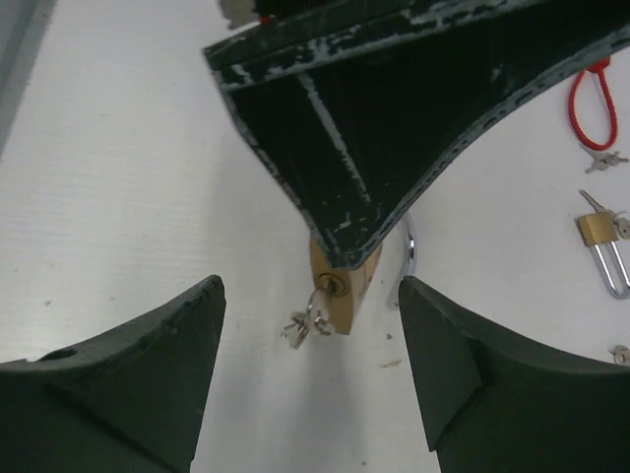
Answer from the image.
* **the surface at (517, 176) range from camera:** 32.3cm
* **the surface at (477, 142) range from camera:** 32.4cm
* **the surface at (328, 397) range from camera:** 21.7cm
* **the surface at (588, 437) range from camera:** 5.3cm
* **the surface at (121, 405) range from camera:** 7.0cm
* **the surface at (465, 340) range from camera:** 8.7cm
